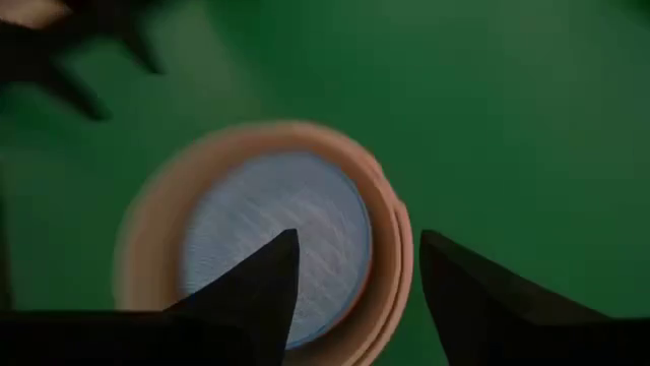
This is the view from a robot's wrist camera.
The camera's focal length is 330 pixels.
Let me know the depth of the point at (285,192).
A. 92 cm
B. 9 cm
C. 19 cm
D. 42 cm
C
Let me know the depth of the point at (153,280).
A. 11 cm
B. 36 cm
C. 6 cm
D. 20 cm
D
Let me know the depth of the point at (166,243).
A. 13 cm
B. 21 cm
B
